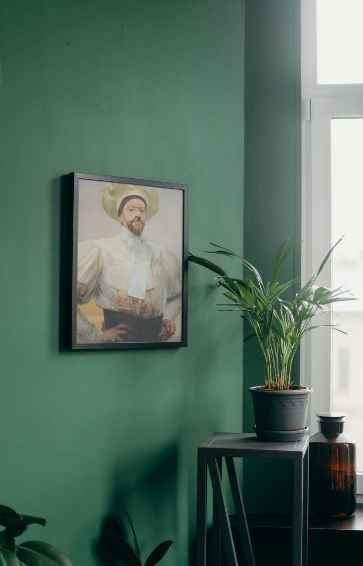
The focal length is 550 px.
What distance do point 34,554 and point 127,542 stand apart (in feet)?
2.57

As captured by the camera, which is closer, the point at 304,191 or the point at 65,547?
the point at 65,547

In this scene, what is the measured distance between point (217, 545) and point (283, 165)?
1723 millimetres

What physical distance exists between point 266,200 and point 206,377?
896mm

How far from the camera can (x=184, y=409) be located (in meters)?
2.37

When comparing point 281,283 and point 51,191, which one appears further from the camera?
point 281,283

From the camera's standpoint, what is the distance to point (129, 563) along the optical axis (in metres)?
2.05

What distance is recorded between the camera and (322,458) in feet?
7.85

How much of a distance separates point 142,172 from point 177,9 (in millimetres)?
763

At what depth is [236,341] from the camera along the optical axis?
2566 millimetres

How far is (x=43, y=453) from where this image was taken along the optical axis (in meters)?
1.97

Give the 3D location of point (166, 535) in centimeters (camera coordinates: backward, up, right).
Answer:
(-230, -105, -6)

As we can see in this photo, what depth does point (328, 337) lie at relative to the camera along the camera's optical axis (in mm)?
2676

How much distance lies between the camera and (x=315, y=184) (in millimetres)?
2699

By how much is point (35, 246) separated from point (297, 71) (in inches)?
62.2

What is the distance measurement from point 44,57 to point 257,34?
115 cm

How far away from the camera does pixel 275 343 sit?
7.30 ft

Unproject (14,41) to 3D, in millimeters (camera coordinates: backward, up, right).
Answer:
(-1962, 854, -589)

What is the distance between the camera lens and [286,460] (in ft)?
8.50

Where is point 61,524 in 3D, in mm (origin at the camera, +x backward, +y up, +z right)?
(-2000, -870, -435)

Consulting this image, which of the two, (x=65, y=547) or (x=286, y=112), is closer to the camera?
(x=65, y=547)
